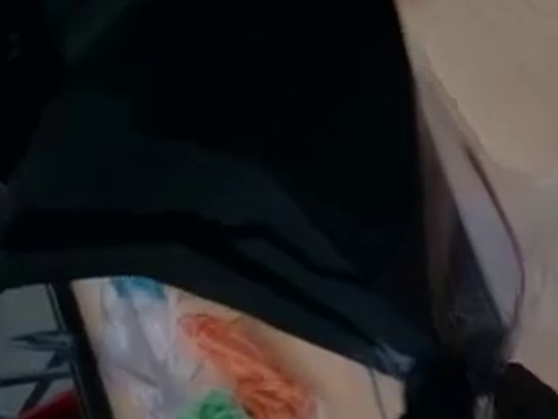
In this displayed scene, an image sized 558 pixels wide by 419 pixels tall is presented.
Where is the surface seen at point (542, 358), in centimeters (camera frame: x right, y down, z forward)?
(12.8, 7.3, 30.3)

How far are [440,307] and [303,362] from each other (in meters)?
0.361

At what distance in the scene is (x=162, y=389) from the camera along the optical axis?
1.859 ft

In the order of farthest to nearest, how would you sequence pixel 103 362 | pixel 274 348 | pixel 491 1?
pixel 103 362 → pixel 274 348 → pixel 491 1

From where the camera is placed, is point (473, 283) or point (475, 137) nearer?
point (473, 283)

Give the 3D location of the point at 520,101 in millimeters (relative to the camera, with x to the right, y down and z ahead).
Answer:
(120, -55, 322)

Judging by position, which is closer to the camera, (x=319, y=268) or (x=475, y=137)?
(x=319, y=268)

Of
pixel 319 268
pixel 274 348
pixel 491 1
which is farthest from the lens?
pixel 274 348

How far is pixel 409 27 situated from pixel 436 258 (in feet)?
1.028

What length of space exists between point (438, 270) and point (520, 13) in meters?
0.271

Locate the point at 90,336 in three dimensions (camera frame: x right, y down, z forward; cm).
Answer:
(-18.0, 12.6, 69.8)

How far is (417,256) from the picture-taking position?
93 millimetres

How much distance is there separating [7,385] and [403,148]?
145.5cm

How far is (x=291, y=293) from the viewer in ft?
0.309

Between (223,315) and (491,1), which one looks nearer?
(491,1)

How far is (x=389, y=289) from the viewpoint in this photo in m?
0.088

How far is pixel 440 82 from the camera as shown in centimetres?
36.3

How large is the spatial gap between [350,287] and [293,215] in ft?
0.047

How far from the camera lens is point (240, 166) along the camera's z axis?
7.5cm

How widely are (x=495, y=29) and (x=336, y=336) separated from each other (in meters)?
0.282

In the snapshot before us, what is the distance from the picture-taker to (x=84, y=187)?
82mm

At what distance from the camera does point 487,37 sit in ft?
1.114

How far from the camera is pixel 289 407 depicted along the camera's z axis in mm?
439
